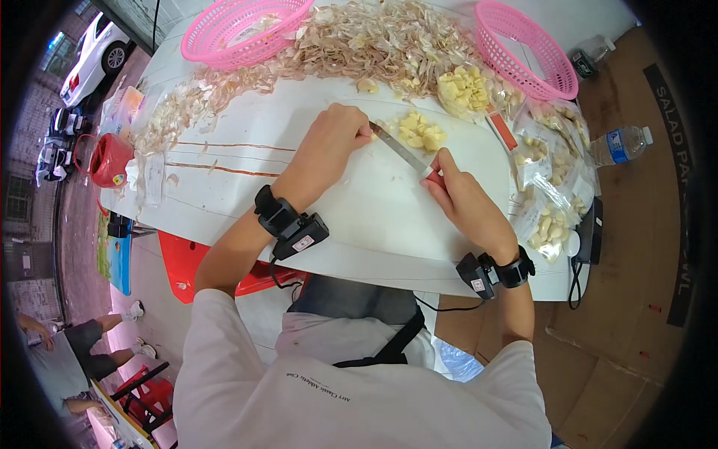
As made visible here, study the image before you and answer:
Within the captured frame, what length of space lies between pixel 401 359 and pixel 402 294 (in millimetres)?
155

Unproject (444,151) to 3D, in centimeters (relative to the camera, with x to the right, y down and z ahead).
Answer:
(10.5, -8.4, 24.1)

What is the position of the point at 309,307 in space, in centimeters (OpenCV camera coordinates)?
(-8.5, 16.2, 42.4)

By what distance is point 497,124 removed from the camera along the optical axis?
29.0 centimetres

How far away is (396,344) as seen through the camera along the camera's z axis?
373mm

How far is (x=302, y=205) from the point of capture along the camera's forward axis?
0.750 feet

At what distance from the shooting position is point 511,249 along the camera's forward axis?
0.700 feet

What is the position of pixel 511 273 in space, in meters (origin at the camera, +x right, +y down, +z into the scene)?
(0.185, 0.058, 0.218)

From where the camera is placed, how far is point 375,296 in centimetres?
45.1

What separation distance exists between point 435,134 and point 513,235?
6.73 inches

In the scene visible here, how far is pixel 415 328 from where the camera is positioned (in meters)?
0.42

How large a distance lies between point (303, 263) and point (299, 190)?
11.1cm

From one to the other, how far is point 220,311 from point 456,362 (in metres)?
1.12

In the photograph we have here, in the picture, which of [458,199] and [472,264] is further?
[472,264]

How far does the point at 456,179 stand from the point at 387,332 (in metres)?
0.30

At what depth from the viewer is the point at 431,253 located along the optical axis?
0.978ft

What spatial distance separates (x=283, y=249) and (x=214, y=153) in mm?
202

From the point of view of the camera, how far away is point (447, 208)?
24.8 cm

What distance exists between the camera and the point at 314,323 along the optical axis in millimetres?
400
